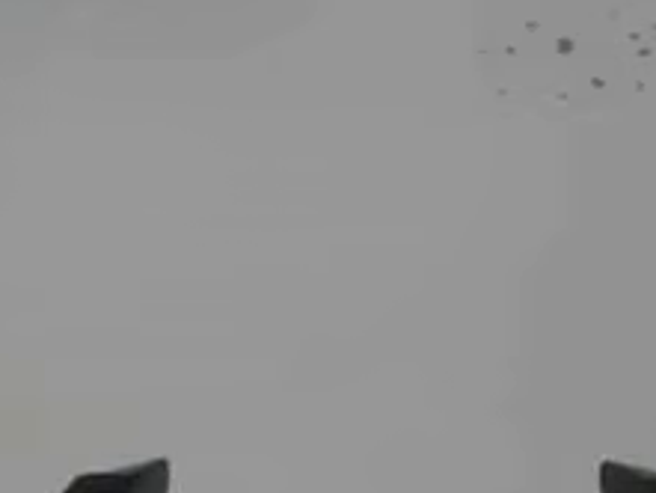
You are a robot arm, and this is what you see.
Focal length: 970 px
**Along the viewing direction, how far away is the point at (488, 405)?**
About 13.2 in.

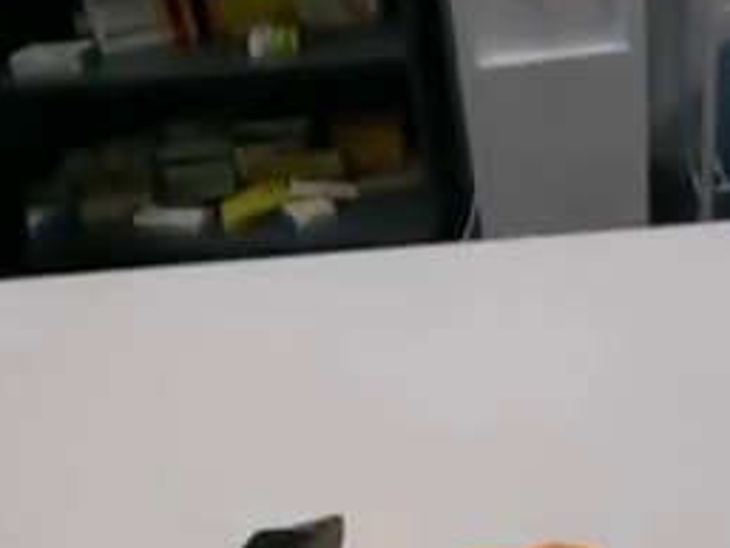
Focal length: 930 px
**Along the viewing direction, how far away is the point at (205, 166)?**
About 73.4 in.

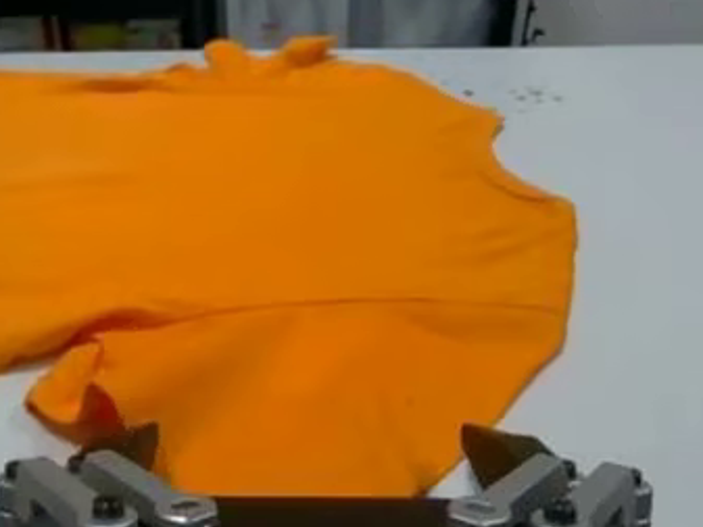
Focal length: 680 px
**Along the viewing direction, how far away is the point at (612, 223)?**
About 15.2 in.

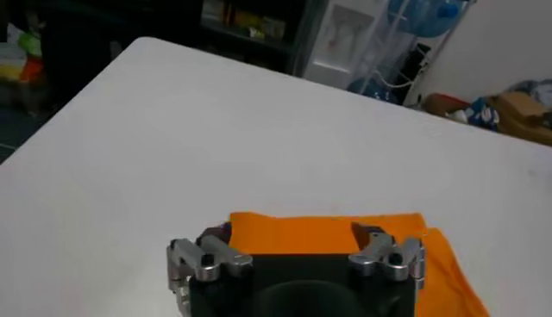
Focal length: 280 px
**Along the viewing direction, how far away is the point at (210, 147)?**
About 15.0 in.

